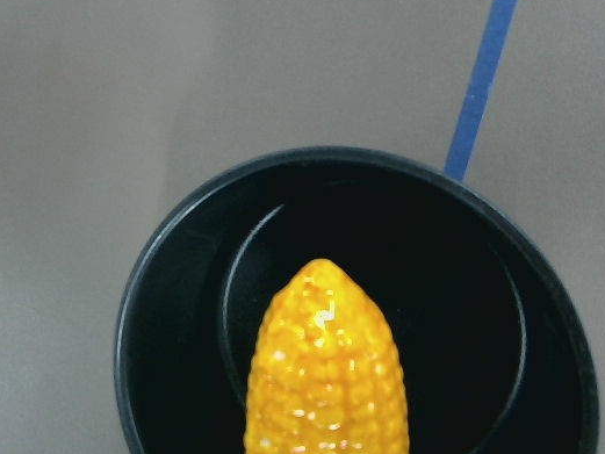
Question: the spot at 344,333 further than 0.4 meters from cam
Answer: Nope.

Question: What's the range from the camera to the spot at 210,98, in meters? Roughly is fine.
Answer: 0.29 meters from the camera.

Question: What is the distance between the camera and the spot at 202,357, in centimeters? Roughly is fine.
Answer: It's about 26 centimeters away.

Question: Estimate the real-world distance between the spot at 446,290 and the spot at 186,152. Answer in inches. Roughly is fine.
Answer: It's about 6 inches.

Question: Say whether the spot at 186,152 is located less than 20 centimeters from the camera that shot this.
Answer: Nope.

